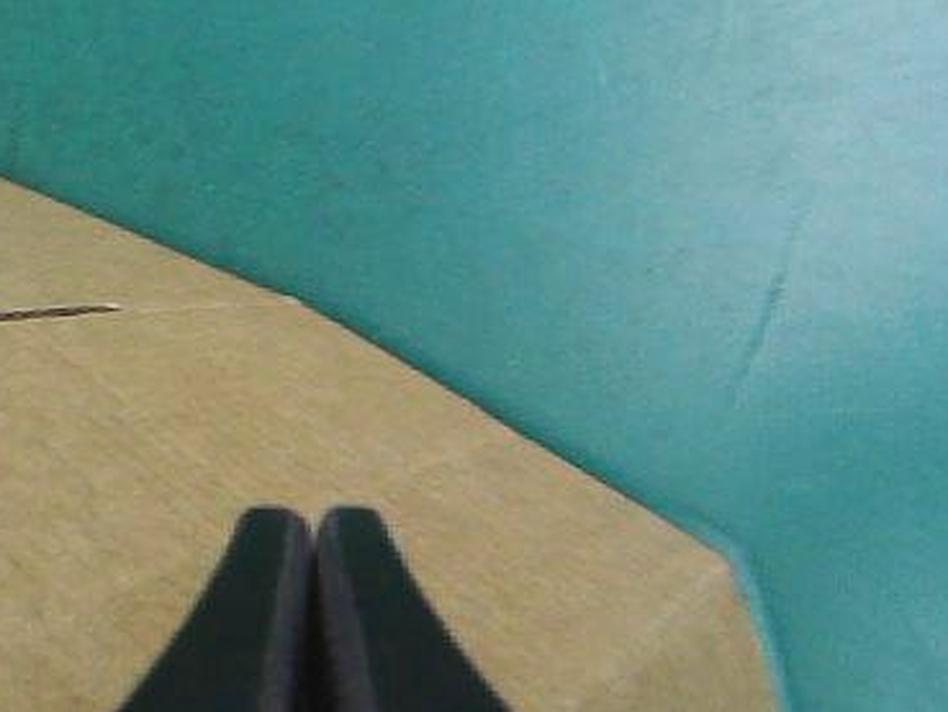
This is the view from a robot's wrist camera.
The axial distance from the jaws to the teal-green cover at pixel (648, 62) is 14.1 cm.
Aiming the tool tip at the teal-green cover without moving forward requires 6.7 cm right and 2.3 cm up.
